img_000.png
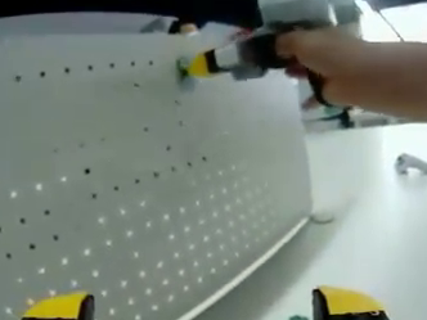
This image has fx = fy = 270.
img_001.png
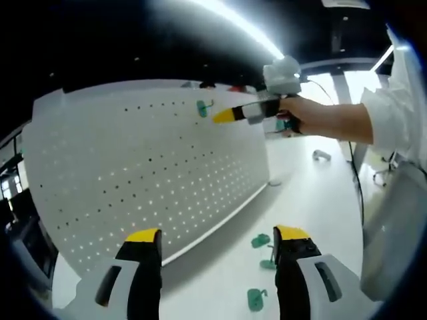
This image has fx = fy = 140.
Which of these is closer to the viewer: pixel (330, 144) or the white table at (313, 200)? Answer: The white table at (313, 200).
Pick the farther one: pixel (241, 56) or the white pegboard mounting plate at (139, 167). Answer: Pixel (241, 56).
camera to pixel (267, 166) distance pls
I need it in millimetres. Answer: 574 millimeters.
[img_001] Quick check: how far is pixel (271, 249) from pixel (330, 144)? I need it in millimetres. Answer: 1157 millimeters.
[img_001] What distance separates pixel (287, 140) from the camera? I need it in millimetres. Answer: 1565 millimeters.
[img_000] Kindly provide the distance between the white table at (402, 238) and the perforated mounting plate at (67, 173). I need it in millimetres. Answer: 516 millimeters.
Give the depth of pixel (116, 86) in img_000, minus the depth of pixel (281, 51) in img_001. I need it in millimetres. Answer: -2290 millimeters.
